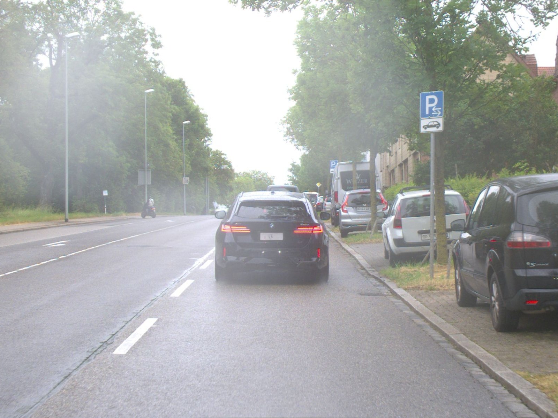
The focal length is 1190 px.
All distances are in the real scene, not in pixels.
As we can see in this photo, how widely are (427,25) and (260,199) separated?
3972 mm

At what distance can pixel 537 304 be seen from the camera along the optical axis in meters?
11.7

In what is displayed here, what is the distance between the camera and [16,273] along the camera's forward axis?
2114cm

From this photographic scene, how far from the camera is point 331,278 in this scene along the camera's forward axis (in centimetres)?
1878

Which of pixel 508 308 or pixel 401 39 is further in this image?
pixel 401 39

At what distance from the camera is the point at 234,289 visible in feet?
61.3

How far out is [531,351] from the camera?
11375mm

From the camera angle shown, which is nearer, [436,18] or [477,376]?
[477,376]

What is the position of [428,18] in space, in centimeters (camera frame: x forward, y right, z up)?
(1936, 242, 307)

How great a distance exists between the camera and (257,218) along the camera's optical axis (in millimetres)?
18734

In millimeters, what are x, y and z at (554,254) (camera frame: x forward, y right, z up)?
(11780, 2711, -440)

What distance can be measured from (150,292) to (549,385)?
9.19 m

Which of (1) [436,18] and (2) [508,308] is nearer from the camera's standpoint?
(2) [508,308]

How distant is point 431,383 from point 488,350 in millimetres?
1953

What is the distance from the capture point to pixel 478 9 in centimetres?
2010

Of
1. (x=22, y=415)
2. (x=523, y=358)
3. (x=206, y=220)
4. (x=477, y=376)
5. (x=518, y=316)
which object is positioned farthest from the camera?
(x=206, y=220)

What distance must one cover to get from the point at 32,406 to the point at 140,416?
85 centimetres

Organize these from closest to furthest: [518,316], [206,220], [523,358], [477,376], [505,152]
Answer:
[477,376]
[523,358]
[518,316]
[206,220]
[505,152]

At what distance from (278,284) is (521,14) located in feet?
23.9

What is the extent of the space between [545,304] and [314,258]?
24.0 feet

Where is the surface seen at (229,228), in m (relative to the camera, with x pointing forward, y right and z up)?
(18.71, -0.77, -0.30)

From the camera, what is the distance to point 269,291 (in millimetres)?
18263

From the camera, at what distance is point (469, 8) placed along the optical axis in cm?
1892
